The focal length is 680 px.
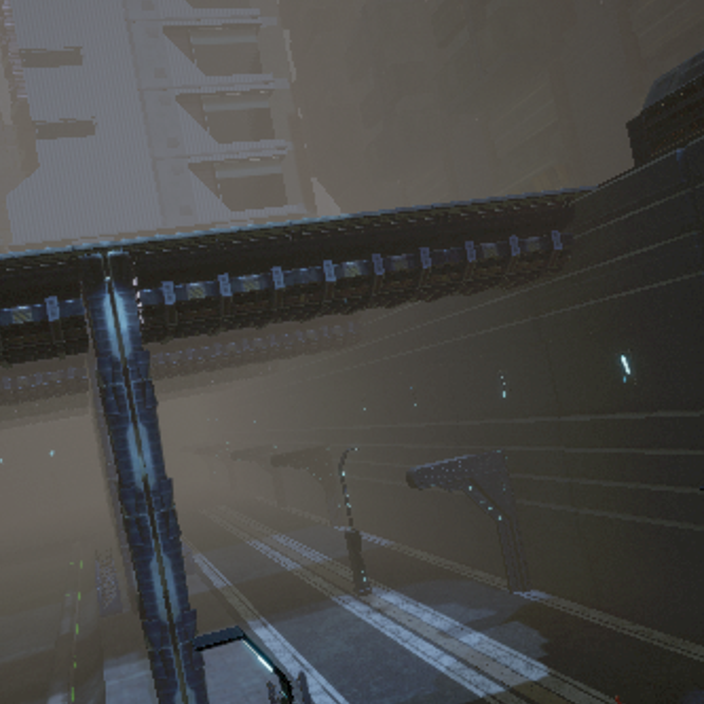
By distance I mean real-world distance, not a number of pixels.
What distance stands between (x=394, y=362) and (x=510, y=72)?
2066cm

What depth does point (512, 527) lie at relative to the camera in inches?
950

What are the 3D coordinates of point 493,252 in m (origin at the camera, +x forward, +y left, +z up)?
(18.85, -3.61, 2.59)

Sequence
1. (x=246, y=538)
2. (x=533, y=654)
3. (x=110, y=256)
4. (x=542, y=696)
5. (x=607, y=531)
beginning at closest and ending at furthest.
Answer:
(x=110, y=256) → (x=542, y=696) → (x=533, y=654) → (x=607, y=531) → (x=246, y=538)

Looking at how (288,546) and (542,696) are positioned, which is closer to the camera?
(542,696)

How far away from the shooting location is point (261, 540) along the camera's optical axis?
40.1 m

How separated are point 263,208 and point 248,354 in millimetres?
31175

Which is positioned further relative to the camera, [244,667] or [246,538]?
[246,538]

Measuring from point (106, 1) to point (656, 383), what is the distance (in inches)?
2212

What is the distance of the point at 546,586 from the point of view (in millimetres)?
23724

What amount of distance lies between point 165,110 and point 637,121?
155 feet

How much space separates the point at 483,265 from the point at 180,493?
61837 mm

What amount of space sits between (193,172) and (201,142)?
2.61 meters

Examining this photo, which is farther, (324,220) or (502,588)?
(502,588)

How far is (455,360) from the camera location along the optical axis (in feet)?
87.0

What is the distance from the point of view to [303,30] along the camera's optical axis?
213ft

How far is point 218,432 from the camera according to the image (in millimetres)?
75282

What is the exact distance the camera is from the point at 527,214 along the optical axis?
1909 centimetres

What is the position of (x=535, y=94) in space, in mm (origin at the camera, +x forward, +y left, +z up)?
(42322, -10387, 14995)

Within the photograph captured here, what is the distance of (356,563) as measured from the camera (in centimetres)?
2603

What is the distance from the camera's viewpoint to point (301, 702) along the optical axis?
1754cm

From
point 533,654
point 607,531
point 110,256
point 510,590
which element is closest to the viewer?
point 110,256

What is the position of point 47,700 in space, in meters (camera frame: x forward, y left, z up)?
(20.77, 10.14, -11.61)
